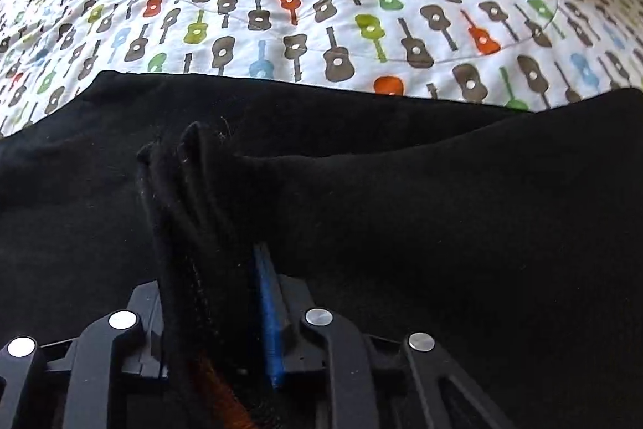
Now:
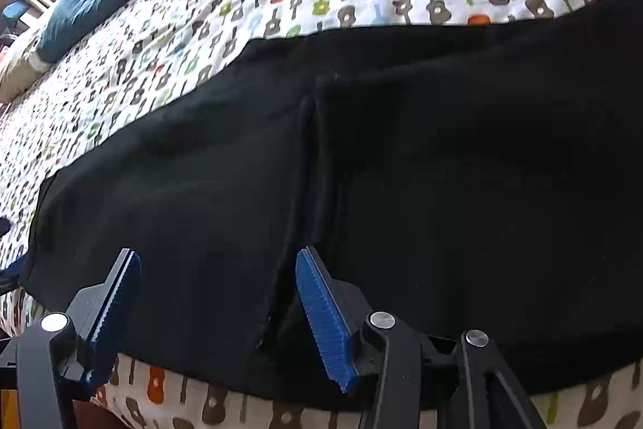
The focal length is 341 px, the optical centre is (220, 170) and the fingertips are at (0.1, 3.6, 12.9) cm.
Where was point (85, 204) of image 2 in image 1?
out of view
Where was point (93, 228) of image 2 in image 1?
out of view
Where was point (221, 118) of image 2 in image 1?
[55, 172]
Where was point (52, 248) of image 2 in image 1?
out of view
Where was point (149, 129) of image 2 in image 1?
out of view
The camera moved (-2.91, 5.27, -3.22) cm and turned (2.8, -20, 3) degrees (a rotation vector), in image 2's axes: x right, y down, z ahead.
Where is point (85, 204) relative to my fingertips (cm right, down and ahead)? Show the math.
In image 1: out of view, so can't triangulate
Depth ~ 29.1 cm
Right of the camera ~ -12.3 cm
Down from the camera ~ 3.1 cm
Offset = (right, down, depth) - fingertips = (-12.3, 3.1, 29.1) - (0.1, 3.6, 12.9) = (-12.4, -0.5, 16.2) cm
Between the fingers? no
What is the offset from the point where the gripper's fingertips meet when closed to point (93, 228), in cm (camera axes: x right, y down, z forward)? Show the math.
In image 1: out of view, so can't triangulate
Depth ~ 26.5 cm
Right of the camera ~ -10.4 cm
Down from the camera ~ 4.8 cm
Offset = (right, down, depth) - fingertips = (-10.4, 4.8, 26.5) - (0.1, 3.6, 12.9) = (-10.5, 1.2, 13.6) cm
Between the fingers? no
